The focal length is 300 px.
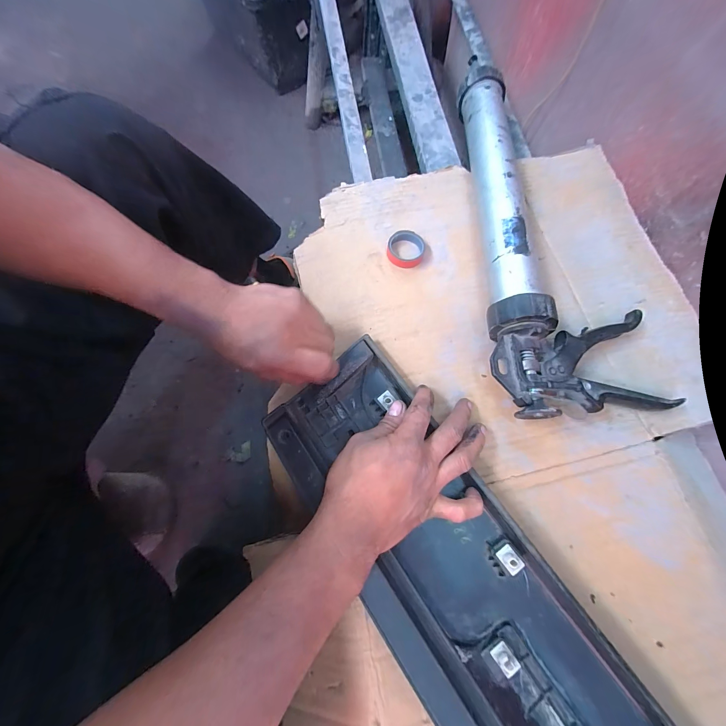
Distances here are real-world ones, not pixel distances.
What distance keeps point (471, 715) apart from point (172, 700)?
20.5cm

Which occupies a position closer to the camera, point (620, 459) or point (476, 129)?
point (620, 459)

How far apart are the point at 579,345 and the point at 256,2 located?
4.002ft

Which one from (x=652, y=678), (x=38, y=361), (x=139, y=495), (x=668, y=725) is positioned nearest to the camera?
(x=668, y=725)

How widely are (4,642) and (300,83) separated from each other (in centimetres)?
141.4

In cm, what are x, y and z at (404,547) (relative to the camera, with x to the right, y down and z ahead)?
(3.6, 16.0, 26.5)

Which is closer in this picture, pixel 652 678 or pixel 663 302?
pixel 652 678

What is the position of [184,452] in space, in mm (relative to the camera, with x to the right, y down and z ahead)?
(-374, 187, 637)

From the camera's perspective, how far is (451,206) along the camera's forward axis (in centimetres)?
41.2

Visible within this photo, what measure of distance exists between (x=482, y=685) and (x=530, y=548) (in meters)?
0.105

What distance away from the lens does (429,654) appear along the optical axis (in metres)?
0.232

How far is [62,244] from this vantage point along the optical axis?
231mm

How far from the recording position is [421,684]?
0.222 metres

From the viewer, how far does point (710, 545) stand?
28.5cm

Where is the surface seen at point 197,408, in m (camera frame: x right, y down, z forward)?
(-0.366, 0.100, 0.673)

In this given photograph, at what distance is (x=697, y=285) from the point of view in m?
0.374

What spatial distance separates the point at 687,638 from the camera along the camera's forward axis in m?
0.261

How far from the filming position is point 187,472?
61.8 centimetres

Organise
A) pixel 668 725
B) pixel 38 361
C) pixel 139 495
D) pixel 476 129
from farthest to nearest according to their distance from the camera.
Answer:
1. pixel 139 495
2. pixel 476 129
3. pixel 38 361
4. pixel 668 725

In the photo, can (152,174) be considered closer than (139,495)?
Yes

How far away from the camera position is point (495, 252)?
338mm

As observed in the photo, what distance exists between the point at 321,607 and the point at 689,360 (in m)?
0.464

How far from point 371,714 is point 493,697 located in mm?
95
